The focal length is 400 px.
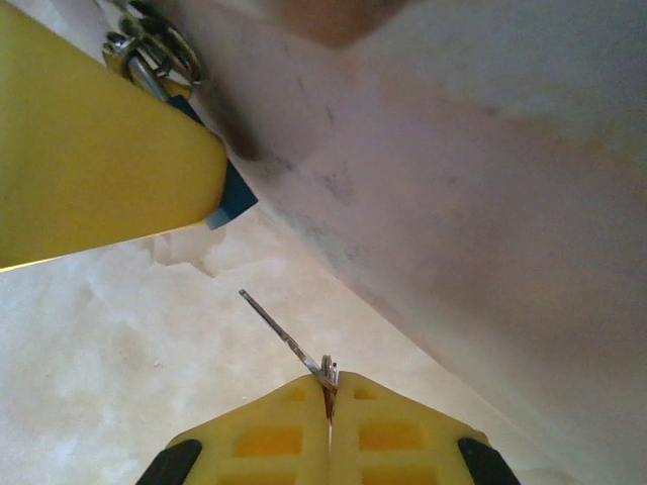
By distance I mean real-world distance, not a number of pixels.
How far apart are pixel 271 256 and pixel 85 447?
0.339ft

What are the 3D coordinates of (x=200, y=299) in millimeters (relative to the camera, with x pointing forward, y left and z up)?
(162, 50, -21)

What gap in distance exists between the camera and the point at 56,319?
18.4 centimetres

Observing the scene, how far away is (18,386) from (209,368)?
99 mm

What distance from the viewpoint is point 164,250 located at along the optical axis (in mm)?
179

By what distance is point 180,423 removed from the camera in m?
0.144

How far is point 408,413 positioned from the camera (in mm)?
72

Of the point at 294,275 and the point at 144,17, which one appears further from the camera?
the point at 294,275

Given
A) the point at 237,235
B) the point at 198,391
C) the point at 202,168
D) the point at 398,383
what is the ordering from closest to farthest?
1. the point at 202,168
2. the point at 398,383
3. the point at 198,391
4. the point at 237,235

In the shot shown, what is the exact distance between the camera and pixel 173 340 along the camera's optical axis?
0.520ft

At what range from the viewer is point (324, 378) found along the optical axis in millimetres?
88

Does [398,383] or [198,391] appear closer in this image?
[398,383]

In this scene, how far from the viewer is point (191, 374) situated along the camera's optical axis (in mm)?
150

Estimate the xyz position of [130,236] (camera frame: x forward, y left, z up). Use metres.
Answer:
(0.063, 0.031, 0.002)

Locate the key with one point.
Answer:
(279, 330)

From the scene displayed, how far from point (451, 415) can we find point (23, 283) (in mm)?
211

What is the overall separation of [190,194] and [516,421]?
0.099 m

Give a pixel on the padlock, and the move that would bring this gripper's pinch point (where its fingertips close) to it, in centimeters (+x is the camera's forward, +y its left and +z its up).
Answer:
[236, 199], offset (-1.1, 1.9, 4.5)

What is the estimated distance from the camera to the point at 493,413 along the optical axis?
0.370 ft
